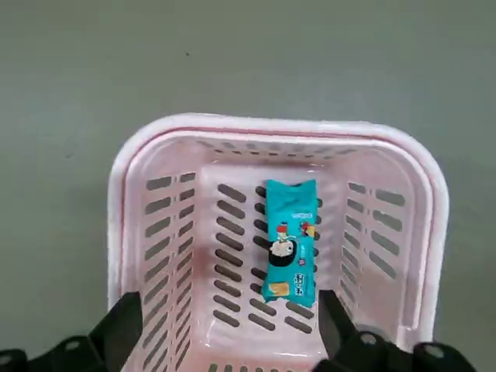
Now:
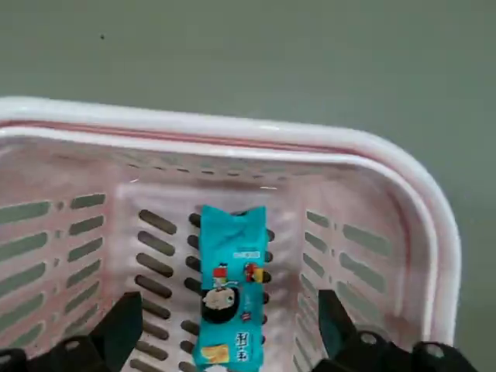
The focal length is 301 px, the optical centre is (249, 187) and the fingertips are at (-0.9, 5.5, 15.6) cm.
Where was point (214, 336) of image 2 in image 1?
[278, 276]
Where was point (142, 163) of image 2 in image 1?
[227, 149]
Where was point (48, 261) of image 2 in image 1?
[171, 216]
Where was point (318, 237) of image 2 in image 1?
[357, 201]
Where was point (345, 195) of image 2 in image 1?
[375, 168]
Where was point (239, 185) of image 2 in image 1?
[294, 163]
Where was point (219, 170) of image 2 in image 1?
[282, 152]
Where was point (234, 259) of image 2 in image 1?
[292, 219]
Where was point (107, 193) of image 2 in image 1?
[196, 172]
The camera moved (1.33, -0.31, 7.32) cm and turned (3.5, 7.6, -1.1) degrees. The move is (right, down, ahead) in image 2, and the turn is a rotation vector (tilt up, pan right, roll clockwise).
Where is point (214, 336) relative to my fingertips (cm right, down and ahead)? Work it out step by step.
Same point in image 1: (278, 276)
Lens distortion: small
Without the rotation = (278, 276) rotated by (-3.5, -7.6, 1.1) degrees = (236, 296)
Disparity in y = 296 − 336 = -40 px
Pixels from centre = 296 − 187 = 109 px
Depth = (focal length × move down − pixels from centre × move ahead) / disparity = (301 × (-0.31) − 109 × 7.32) / (-40) = (-93.31 − 797.88) / (-40) = -891.19 / (-40) = 22.3 cm
Right of the camera ≈ -2.6 cm
Down from the camera ≈ 11.2 cm
From the fingertips = (right, down, depth) − fingertips = (-2.6, 11.2, 22.3) − (-0.9, 5.5, 15.6) = (-1.7, 5.7, 6.7) cm
Is that point where the fingertips would close? no
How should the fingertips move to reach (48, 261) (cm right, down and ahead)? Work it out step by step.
Same point in image 1: (171, 216)
Lens distortion: small
Without the rotation = (171, 216) rotated by (-3.5, -7.6, 1.1) degrees = (125, 234)
Disparity in x = 125 − 48 = 77 px
Pixels from centre = 125 − 249 = -124 px
Depth = (focal length × move right − pixels from centre × move ahead) / disparity = (301 × 1.33 − (-124) × 7.32) / 77 = (400.33 − (-907.68)) / 77 = 1308.01 / 77 = 17.0 cm
Right of the camera = (x − centre x) × depth / focal length = (48 − 249) × 17.0 / 301 = -11.4 cm
Down from the camera = (y − centre y) × depth / focal length = (261 − 187) × 17.0 / 301 = 4.2 cm
From the fingertips = (right, down, depth) − fingertips = (-11.4, 4.2, 17.0) − (-0.9, 5.5, 15.6) = (-10.5, -1.3, 1.4) cm
Is that point where the fingertips would close? no
